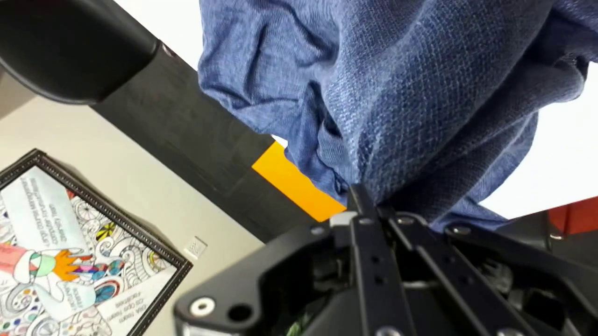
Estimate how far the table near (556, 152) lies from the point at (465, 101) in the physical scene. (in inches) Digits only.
19.3
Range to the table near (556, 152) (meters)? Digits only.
0.528
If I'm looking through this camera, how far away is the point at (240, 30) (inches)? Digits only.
23.8
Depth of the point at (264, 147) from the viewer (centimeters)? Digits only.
196.3
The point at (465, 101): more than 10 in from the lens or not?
No.
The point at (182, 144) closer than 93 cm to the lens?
No.
